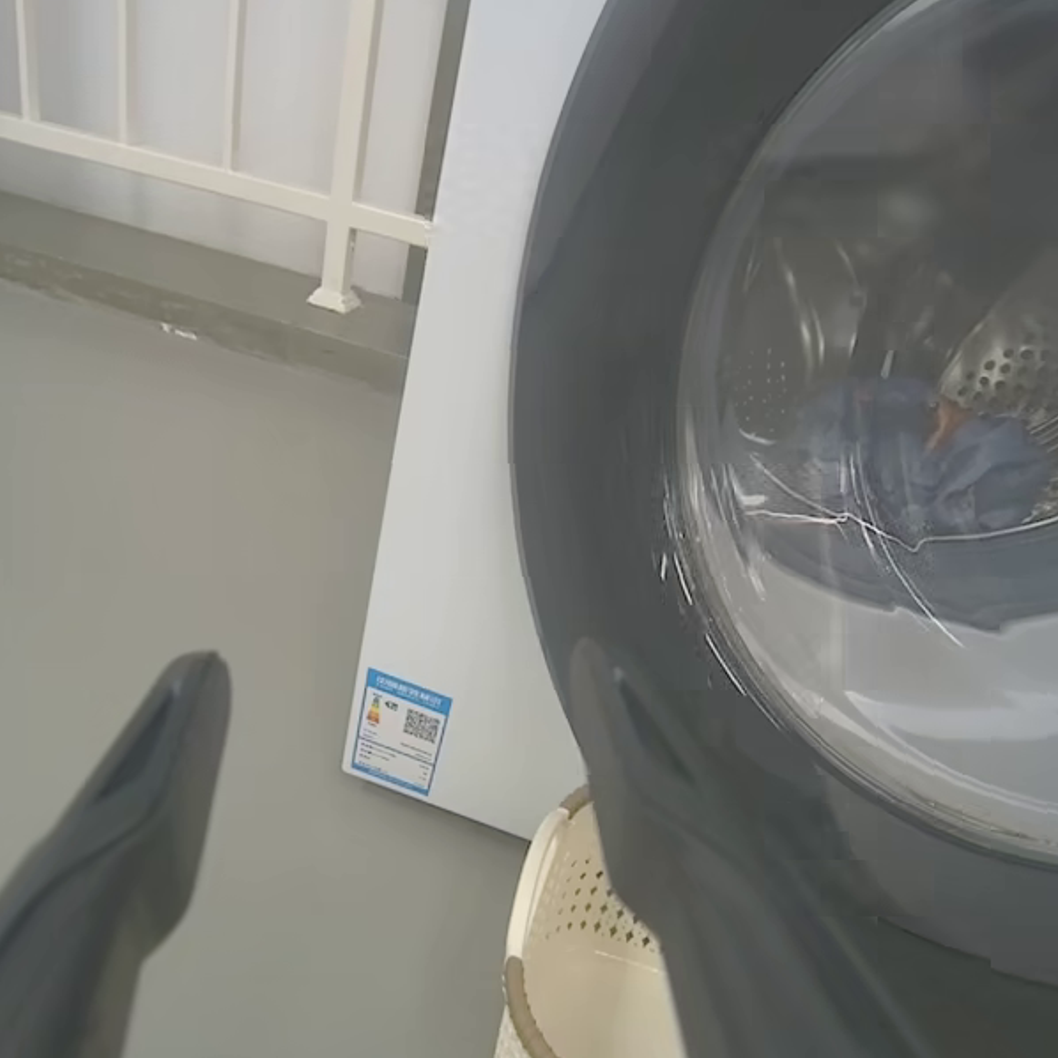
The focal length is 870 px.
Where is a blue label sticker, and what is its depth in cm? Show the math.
Location: (404, 713)
Edges: (358, 721), (441, 745)
Apparent size = √((441 - 358)² + (745 - 721)²) = 86 px
Actual size ≈ 6.2 cm
Depth = focal length × actual size / apparent size = 870 × 6.2 / 86 = 62.7 cm
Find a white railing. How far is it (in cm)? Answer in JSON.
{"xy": [349, 218], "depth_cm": 117.9}
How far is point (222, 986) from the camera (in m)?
0.526
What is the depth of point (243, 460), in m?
1.064
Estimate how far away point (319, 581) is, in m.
0.890
